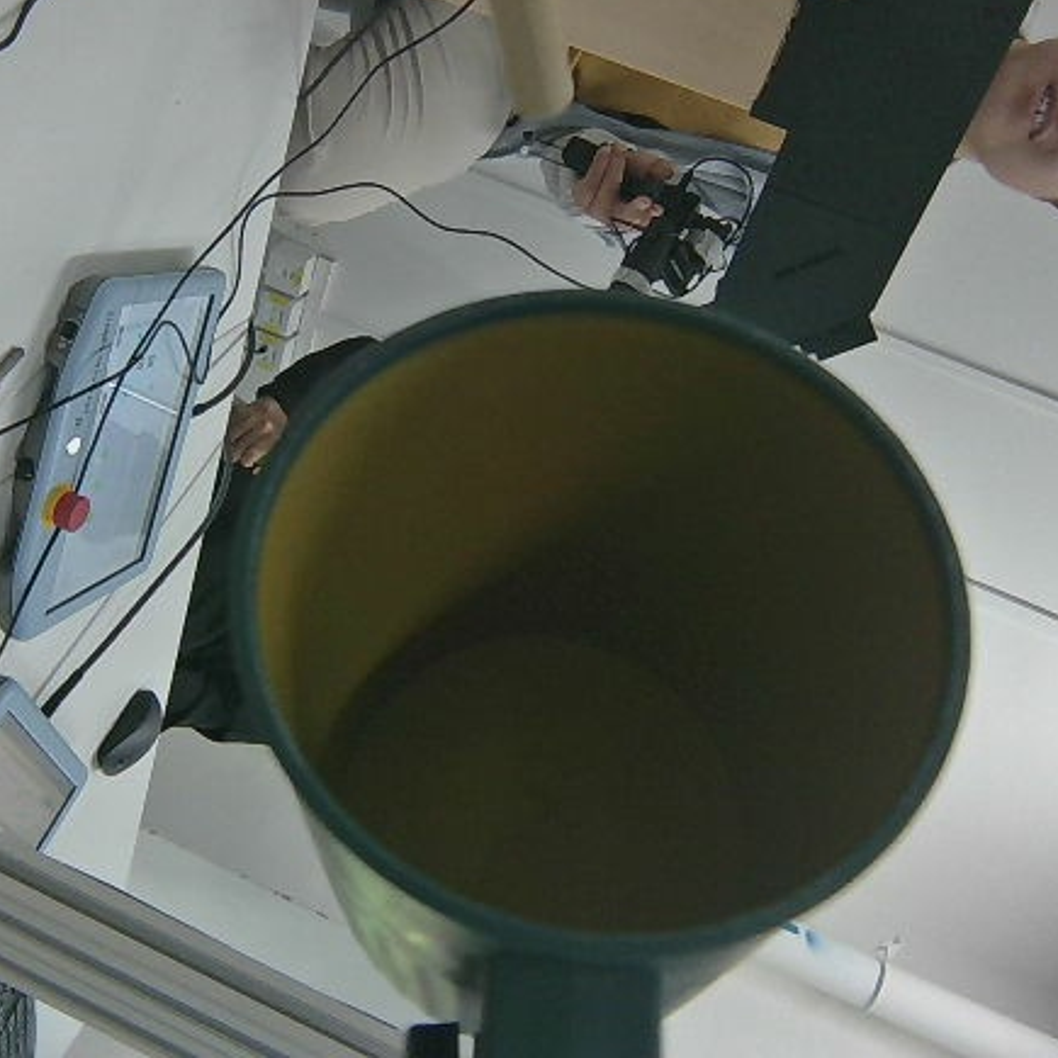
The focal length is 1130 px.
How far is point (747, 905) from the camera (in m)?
0.161
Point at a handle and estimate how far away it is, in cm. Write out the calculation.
Position in the image: (550, 1008)
Endpoints: (485, 1005), (660, 1005)
Span in the image = 660 - 485 = 175 px
Real span ~ 1.6 cm
Distance from the camera = focal length * real span / span in the image = 1130 * 1.6 / 175 = 10.3 cm
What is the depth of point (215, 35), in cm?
86.2
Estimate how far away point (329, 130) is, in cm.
110.3
